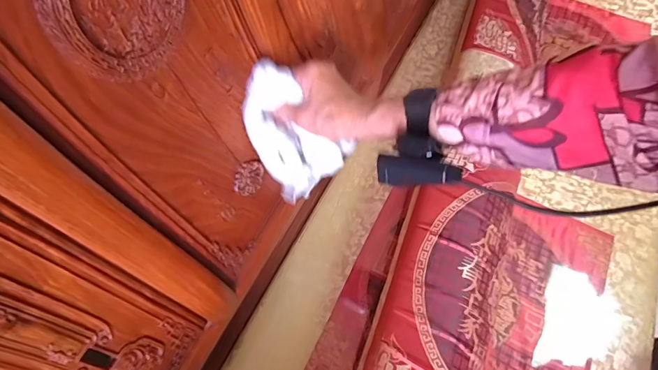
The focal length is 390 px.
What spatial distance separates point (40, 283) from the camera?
0.911 ft

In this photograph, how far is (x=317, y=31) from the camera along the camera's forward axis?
0.484 metres

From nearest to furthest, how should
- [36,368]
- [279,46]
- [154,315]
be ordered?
[36,368], [154,315], [279,46]

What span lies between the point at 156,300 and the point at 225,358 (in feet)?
0.739

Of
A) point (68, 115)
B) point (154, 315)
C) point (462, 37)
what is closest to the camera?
point (68, 115)

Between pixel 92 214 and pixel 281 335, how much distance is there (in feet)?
1.151

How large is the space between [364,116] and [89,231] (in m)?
0.243

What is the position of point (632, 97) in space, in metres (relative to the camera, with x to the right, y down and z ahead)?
(0.183, -0.053, 0.236)

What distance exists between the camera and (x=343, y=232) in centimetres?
63.2

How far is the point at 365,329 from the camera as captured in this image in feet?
1.840

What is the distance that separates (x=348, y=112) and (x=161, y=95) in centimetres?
16.3

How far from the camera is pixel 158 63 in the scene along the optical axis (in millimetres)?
306

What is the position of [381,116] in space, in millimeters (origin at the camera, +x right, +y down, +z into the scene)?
(48, -62, 357)

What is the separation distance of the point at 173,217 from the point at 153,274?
5.2cm

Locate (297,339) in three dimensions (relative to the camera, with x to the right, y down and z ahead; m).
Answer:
(-0.045, 0.220, 0.556)

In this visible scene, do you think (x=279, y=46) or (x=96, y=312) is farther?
(x=279, y=46)

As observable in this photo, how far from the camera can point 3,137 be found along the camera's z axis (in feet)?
0.708

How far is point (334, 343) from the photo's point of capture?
21.82 inches

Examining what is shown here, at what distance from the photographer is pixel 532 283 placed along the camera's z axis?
60.8 cm

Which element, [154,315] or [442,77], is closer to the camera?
[154,315]

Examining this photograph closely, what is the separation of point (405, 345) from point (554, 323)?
31.33 inches

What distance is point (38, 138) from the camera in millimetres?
238

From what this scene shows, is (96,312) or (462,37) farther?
(462,37)
